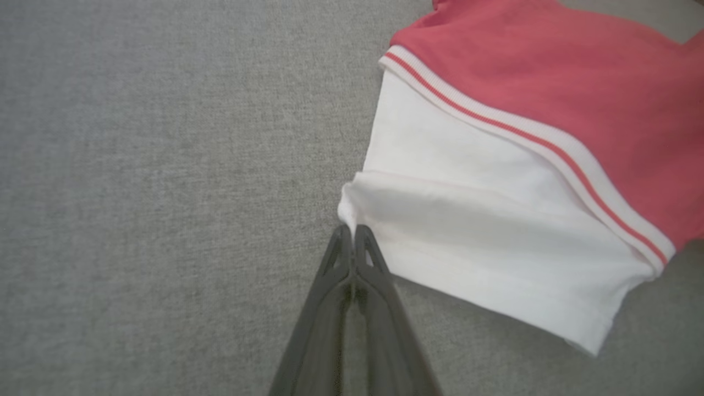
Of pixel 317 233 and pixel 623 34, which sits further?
pixel 623 34

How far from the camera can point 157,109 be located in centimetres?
10.7

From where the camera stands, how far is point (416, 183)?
10.5 centimetres

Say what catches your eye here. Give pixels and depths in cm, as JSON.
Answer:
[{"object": "white sleeve", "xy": [467, 230], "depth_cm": 10.7}]

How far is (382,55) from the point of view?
14.0cm

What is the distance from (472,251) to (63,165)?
0.160m

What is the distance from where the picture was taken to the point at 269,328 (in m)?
0.091

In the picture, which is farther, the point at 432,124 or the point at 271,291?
the point at 432,124

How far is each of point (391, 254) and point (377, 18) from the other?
136 millimetres

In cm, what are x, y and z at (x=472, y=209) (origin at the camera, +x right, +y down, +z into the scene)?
(4.7, 0.0, 10.5)

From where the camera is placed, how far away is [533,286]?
4.16 inches

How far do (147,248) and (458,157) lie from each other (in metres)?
0.126

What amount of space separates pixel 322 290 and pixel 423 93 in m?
0.103

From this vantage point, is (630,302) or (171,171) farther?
(630,302)

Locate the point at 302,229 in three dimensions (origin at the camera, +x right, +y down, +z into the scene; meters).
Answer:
(-0.019, 0.008, 0.102)

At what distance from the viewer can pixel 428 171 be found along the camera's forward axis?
115mm

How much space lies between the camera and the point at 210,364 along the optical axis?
85 millimetres

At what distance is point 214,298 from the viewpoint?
3.54 inches
